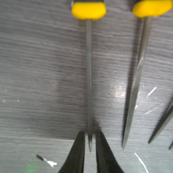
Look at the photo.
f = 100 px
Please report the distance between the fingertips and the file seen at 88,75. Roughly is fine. approx. 6 cm
